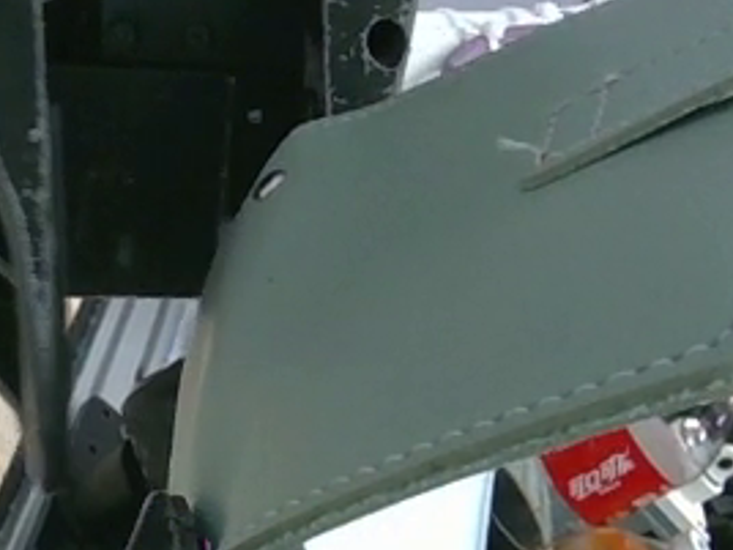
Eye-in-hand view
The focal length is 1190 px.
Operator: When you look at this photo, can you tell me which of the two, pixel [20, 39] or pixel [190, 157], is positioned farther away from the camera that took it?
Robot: Pixel [190, 157]
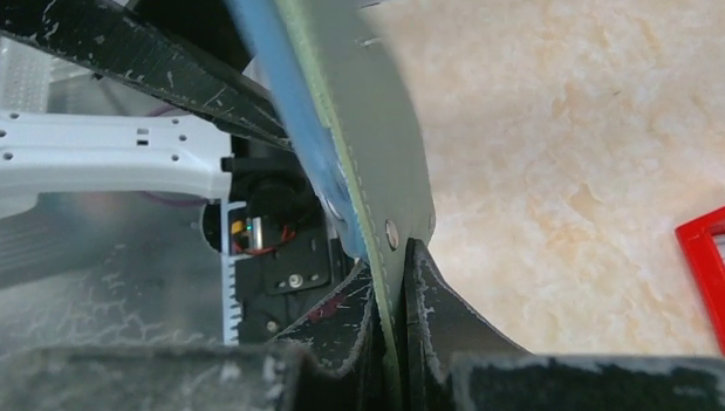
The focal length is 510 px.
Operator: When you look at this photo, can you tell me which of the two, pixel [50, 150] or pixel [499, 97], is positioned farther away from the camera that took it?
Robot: Pixel [499, 97]
